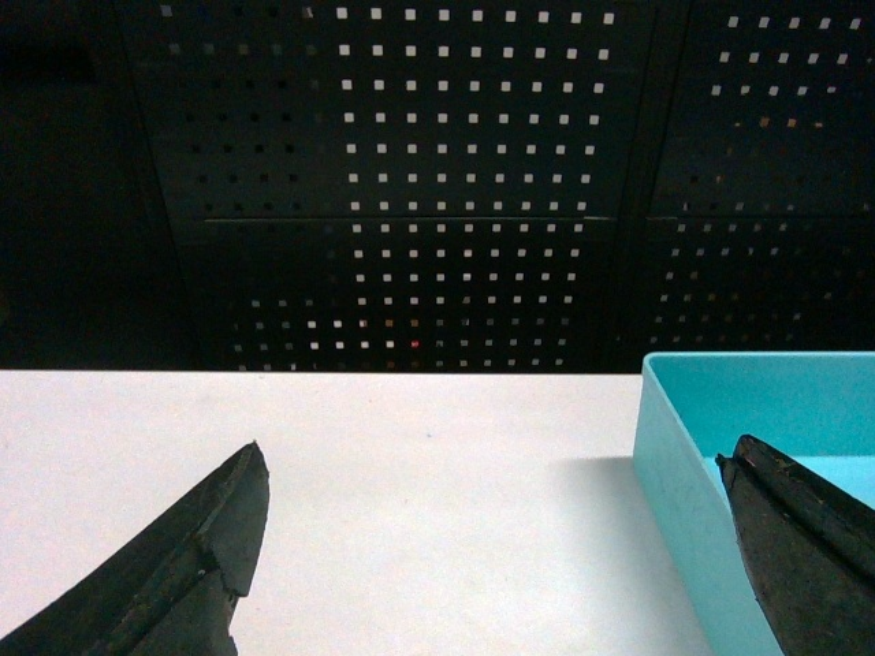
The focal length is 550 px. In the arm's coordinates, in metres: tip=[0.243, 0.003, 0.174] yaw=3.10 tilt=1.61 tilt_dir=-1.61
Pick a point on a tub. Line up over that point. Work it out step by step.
Tub: at (684, 453)
Where the gripper would land: below the image
Gap right in the image ≈ 0.136 m
Gap up in the image ≈ 0.192 m
Image right, in the arm's axes = (cos(yaw), sin(yaw)) = (cos(3.10), sin(3.10)) = (-0.999, 0.042)
Image up, in the arm's axes = (-sin(yaw), cos(yaw)) = (-0.042, -0.999)
Move = gap right · image right + gap up · image up = 0.136 · (-0.999, 0.042) + 0.192 · (-0.042, -0.999) = (-0.144, -0.186) m
New position = tip + move = (0.243, 0.003) + (-0.144, -0.186) = (0.099, -0.183) m
Length of the move = √((-0.144)² + (-0.186)²) = 0.235 m
Lined up before moving (within 0.02 m)? 0.235 ≥ 0.02, so no
